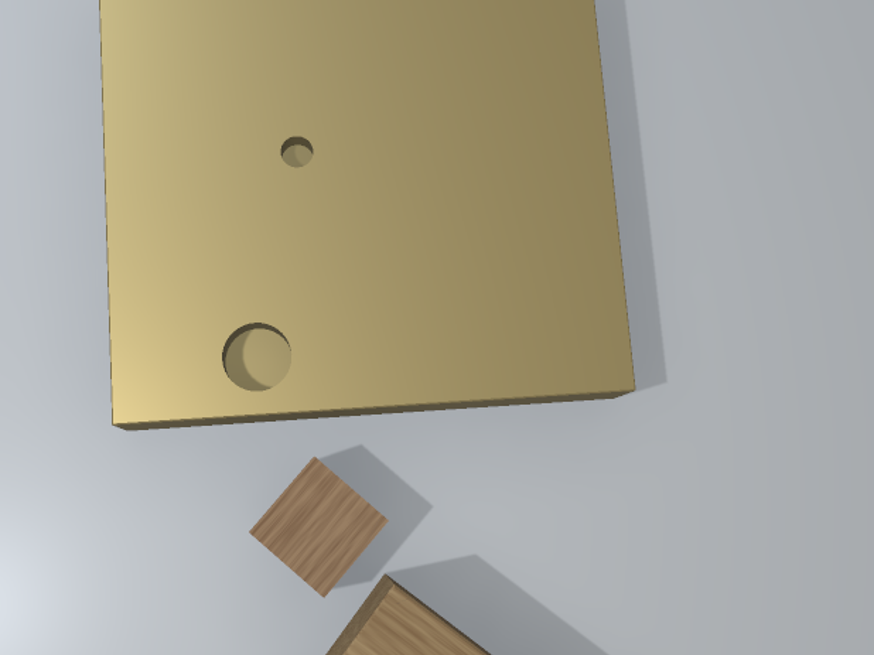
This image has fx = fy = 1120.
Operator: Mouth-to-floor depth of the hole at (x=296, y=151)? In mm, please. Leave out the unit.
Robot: 10
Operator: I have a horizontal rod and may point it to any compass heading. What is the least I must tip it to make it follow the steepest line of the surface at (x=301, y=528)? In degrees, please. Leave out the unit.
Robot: 0
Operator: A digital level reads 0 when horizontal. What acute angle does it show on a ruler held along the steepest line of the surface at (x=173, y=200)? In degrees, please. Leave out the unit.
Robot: 0
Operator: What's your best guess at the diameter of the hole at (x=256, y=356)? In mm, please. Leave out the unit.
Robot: 24
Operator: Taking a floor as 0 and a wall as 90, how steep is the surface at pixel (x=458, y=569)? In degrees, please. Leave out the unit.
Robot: 0
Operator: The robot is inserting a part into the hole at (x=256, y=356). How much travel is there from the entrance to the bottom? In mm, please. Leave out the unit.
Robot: 13
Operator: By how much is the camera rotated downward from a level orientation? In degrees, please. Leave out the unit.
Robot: 79
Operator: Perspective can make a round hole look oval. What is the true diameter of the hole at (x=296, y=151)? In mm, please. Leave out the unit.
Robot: 11
